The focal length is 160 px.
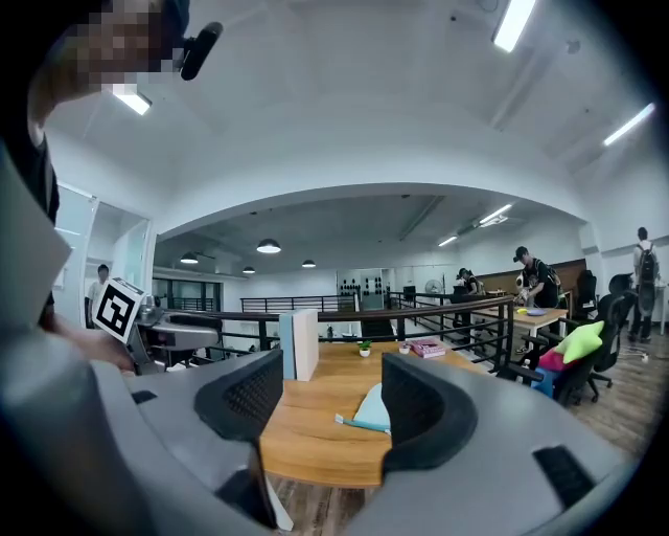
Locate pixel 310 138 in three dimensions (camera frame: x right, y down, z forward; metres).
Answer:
(-0.261, -1.490, 1.418)

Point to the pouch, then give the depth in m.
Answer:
[371,409], 0.409 m

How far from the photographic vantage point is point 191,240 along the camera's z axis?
349.1cm

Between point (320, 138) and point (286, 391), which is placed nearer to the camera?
point (286, 391)

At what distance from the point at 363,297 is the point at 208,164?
6.078 meters

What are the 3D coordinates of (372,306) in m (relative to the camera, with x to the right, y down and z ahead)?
(1.529, 1.295, 6.210)

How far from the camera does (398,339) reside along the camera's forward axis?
1.207m

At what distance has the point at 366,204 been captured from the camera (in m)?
3.574

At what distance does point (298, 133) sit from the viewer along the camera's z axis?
1439 mm

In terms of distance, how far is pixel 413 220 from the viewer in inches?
167.91

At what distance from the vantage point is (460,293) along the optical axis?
2.240 metres

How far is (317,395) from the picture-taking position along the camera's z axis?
1.768 ft

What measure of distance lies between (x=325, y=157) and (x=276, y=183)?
1.832ft

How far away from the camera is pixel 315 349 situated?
808 millimetres

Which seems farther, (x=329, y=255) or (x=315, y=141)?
(x=329, y=255)

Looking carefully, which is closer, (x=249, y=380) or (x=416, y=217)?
(x=249, y=380)

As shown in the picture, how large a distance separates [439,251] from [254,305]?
742.3 cm

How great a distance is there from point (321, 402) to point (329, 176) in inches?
64.26
